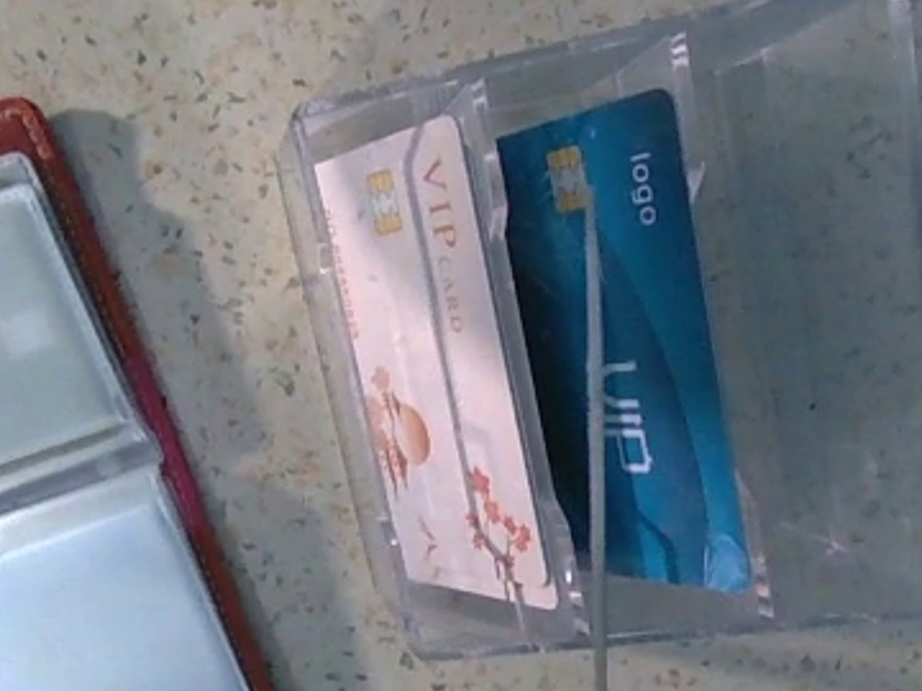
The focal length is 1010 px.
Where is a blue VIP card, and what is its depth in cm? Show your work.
Location: (669, 469)
Opposite edges: (581, 112), (658, 579)
Size in pixels = √((658 − 581)² + (579 − 112)²) = 473 px
Real size ≈ 8.4 cm
Distance from the camera = focal length × real size / size in pixels = 1010 × 8.4 / 473 = 17.9 cm
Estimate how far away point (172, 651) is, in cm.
22.9
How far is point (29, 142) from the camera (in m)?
0.210
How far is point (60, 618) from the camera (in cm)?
22.8
